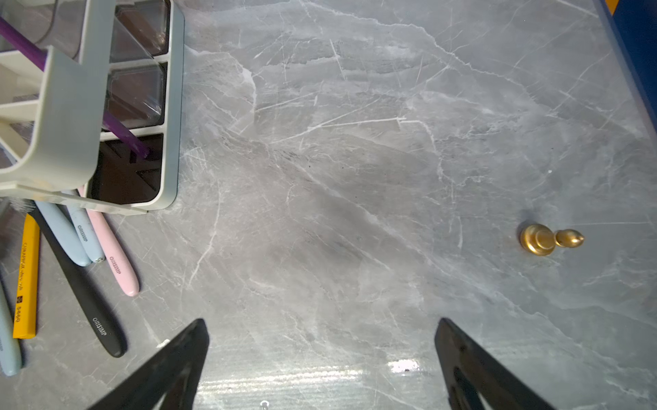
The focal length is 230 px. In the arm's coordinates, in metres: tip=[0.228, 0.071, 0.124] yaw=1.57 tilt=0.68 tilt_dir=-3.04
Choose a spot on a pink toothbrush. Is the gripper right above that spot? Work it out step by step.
Pink toothbrush: at (119, 263)
Spot straight below the gripper: (333, 288)
Error right in the image: about -0.200 m
Error up in the image: about 0.019 m
Image right, in the arm's axes = (cos(yaw), sin(yaw)) = (cos(1.57), sin(1.57)) = (0.001, 1.000)
Image up, in the arm's axes = (-sin(yaw), cos(yaw)) = (-1.000, 0.001)
Move = error right * image right + error up * image up = -0.200 * (0.001, 1.000) + 0.019 * (-1.000, 0.001) = (-0.019, -0.200) m
Target = tip + move = (0.228, 0.071) + (-0.019, -0.200) = (0.209, -0.129) m
Length of the move = sqrt((-0.019)^2 + (-0.200)^2) = 0.201 m
Lined up (within 0.02 m)? 0.201 >= 0.02, so no
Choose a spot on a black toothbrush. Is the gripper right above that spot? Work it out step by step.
Black toothbrush: at (103, 323)
Spot straight below the gripper: (333, 288)
Error right in the image: about -0.206 m
Error up in the image: about -0.030 m
Image right, in the arm's axes = (cos(yaw), sin(yaw)) = (cos(1.57), sin(1.57)) = (0.001, 1.000)
Image up, in the arm's axes = (-sin(yaw), cos(yaw)) = (-1.000, 0.001)
Move = error right * image right + error up * image up = -0.206 * (0.001, 1.000) + (-0.030) * (-1.000, 0.001) = (0.030, -0.206) m
Target = tip + move = (0.228, 0.071) + (0.030, -0.206) = (0.258, -0.135) m
Length of the move = sqrt(0.030^2 + (-0.206)^2) = 0.208 m
Lined up (within 0.02 m)? 0.208 >= 0.02, so no
